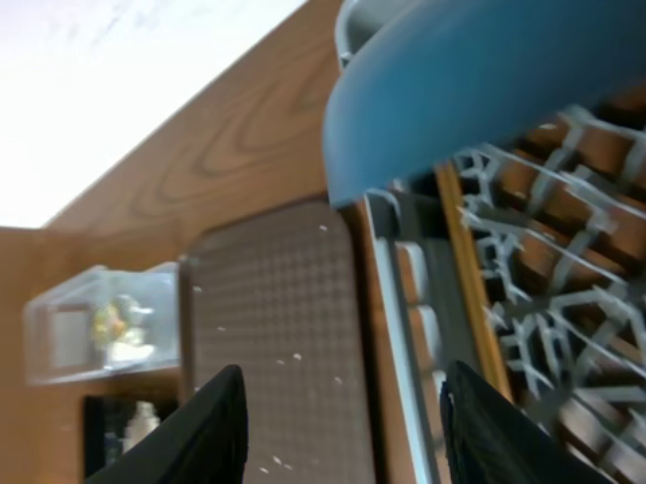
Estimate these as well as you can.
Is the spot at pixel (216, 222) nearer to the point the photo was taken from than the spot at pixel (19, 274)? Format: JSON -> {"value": true}
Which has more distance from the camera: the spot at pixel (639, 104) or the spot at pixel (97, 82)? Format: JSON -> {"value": "spot at pixel (97, 82)"}
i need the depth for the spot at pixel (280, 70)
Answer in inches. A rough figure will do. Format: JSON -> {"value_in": 19}
